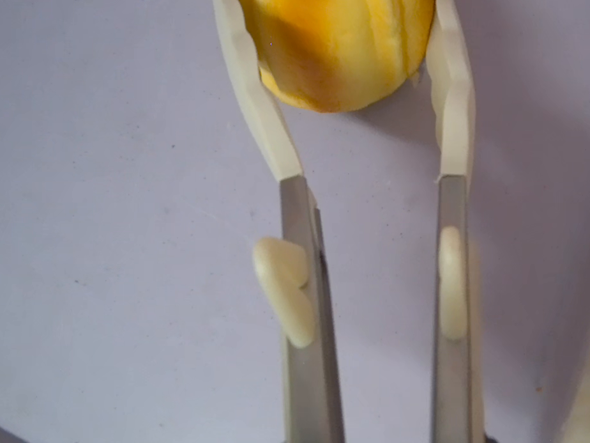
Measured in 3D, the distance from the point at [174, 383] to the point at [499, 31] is 180 millimetres.
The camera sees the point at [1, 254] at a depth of 207 millimetres.
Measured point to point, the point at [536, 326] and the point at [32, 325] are 198 millimetres apart.
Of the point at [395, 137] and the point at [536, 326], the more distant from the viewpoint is the point at [395, 137].
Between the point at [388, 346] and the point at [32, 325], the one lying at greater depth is the point at [32, 325].
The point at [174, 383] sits 177 millimetres from the camera.
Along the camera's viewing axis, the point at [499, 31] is 157 millimetres out.
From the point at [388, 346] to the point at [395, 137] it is 74 millimetres.
